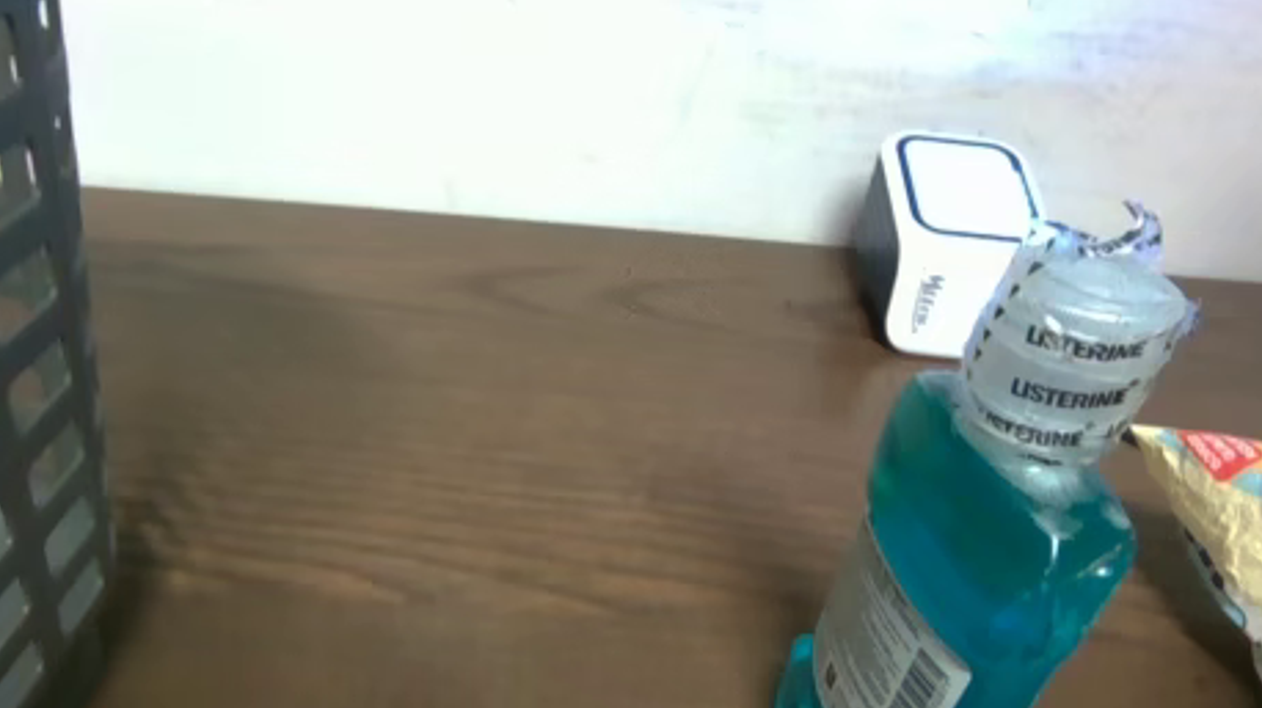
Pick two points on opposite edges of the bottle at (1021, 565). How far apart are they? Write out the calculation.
True size ~ 5.7 cm
Opposite edges: (865, 499), (1108, 602)
Apparent size = sqrt((1108 - 865)**2 + (602 - 499)**2) = 264 px
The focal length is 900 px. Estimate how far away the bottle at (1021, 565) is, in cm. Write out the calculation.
Depth = focal length * true size / apparent size = 900 * 5.7 / 264 = 19.4 cm
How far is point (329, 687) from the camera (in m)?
0.288
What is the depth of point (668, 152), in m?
0.564
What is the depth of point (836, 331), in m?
0.505
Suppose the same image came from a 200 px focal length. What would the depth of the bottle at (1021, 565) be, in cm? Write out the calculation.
Depth = focal length * true size / apparent size = 200 * 5.7 / 264 = 4.3 cm
